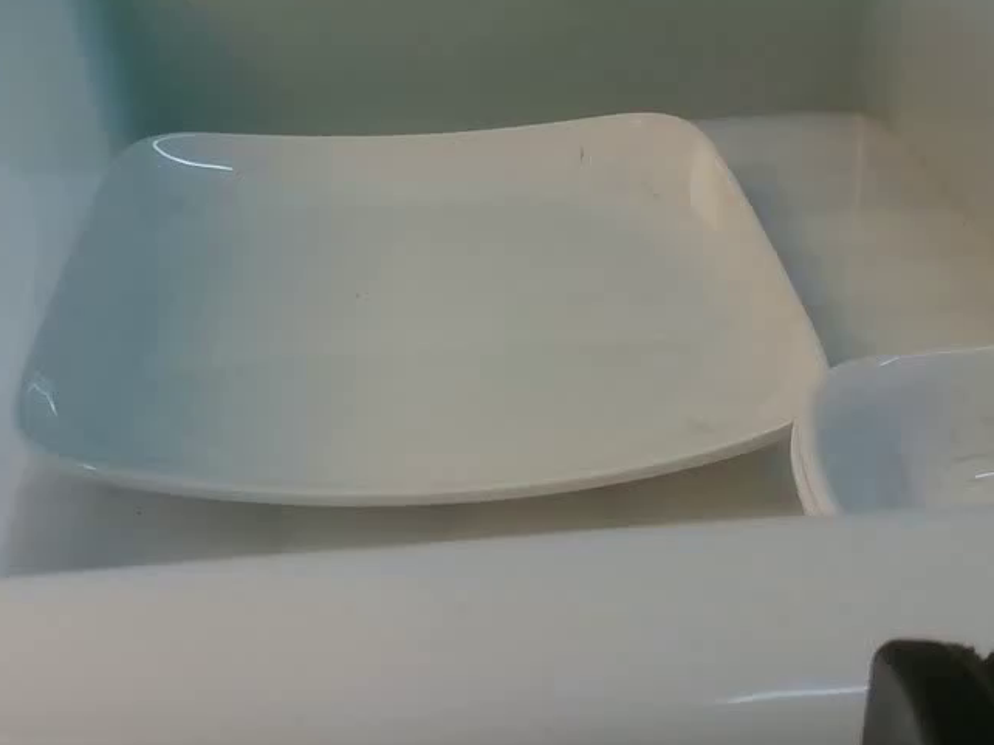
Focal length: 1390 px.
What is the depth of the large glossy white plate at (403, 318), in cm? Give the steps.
Actual size ~ 24.0 cm
Edge pixels: (40, 329), (797, 297)
Apparent size = sqrt((797 - 40)**2 + (329 - 297)**2) = 758 px
Depth = focal length * actual size / apparent size = 1390 * 24.0 / 758 = 44.0 cm
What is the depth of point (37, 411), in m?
0.396
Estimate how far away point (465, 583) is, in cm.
14.6
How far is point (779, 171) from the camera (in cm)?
57.6
